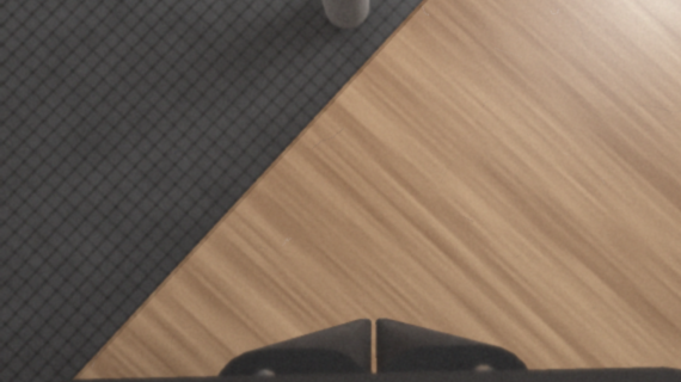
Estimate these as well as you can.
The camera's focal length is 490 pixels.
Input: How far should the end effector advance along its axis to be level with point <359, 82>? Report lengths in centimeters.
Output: 10.0 centimeters forward.
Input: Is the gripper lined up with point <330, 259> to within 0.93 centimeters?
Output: no
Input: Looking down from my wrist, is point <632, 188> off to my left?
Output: no
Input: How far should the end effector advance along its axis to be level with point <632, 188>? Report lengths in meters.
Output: It's 0.099 meters.
